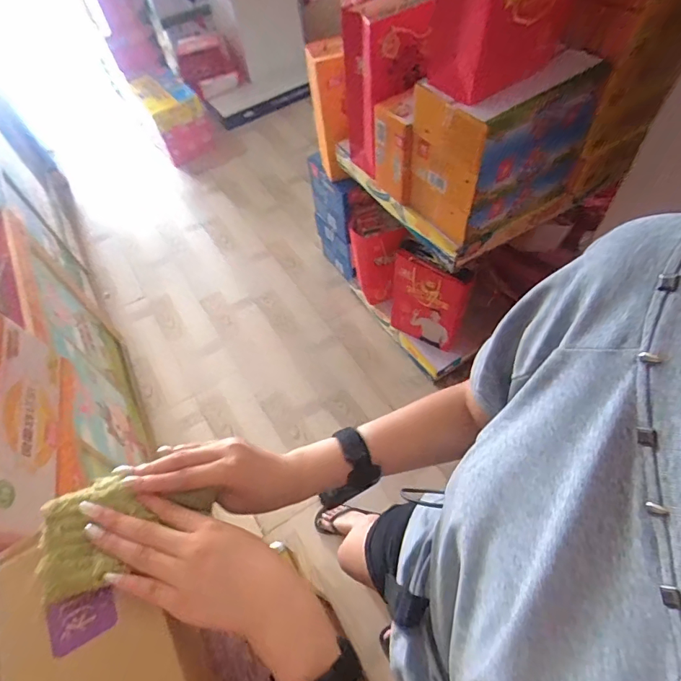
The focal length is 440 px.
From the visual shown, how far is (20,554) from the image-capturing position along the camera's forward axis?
35.4 centimetres

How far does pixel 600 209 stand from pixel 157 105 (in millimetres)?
1932

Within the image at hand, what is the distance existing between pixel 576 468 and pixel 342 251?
151.5cm

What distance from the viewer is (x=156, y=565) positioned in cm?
32.5

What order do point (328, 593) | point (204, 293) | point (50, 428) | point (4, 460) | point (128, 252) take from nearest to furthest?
point (4, 460) → point (50, 428) → point (328, 593) → point (204, 293) → point (128, 252)

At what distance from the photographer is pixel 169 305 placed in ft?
6.28

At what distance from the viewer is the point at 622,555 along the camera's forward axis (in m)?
0.21

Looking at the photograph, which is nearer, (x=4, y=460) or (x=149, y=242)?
(x=4, y=460)

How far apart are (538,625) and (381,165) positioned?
1020 mm

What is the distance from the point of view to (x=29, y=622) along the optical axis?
326mm

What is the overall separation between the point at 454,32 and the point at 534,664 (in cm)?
93.7

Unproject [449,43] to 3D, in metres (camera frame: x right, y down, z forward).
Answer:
(0.211, -0.574, 0.852)

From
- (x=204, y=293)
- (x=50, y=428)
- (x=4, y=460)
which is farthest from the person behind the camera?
(x=204, y=293)

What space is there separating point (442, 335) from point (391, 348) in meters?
0.23

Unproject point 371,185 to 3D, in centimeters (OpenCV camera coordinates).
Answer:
(8.4, -41.3, 117.7)

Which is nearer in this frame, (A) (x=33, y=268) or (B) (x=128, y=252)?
(A) (x=33, y=268)

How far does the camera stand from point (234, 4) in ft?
6.92

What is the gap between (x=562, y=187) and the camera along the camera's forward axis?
106.5 cm

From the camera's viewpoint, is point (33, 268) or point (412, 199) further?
point (33, 268)

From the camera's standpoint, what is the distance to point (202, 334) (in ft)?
5.96

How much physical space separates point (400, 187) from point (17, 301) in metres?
0.96

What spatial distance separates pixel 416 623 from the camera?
41.6 cm

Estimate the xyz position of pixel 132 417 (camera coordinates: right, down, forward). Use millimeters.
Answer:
(-695, 257, 1474)
